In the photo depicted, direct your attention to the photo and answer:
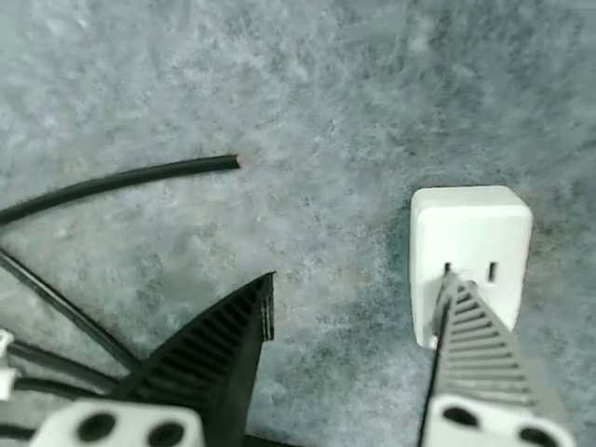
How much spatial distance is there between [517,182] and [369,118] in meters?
0.04

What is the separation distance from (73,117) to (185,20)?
0.124ft

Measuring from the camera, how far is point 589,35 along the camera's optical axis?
9.6cm

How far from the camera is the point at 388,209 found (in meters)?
0.11

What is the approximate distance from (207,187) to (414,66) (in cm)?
6.0

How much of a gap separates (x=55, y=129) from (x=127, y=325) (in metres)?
0.06

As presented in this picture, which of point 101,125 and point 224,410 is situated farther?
point 101,125

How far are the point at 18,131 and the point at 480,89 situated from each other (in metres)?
0.12

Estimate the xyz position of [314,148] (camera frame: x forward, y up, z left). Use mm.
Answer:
(108, 20, -4)

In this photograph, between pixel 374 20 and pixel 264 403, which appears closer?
pixel 374 20

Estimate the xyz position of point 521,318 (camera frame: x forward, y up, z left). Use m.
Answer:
(0.127, -0.028, -0.068)

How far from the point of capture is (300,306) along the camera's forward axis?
12.7 cm

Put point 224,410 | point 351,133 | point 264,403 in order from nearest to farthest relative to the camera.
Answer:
point 224,410 → point 351,133 → point 264,403

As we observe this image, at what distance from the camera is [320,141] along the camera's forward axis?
10.7 cm

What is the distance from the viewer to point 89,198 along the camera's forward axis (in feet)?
0.38

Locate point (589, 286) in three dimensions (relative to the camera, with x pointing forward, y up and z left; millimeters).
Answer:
(122, -18, -85)

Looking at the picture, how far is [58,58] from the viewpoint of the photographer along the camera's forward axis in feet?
0.33

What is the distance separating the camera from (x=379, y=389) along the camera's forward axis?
0.14 m

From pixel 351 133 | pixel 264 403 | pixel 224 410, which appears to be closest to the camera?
pixel 224 410

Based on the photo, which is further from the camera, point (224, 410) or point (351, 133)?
point (351, 133)

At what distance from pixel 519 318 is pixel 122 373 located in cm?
12.6

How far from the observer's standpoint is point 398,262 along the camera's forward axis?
0.12 metres

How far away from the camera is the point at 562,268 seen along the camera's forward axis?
120 millimetres
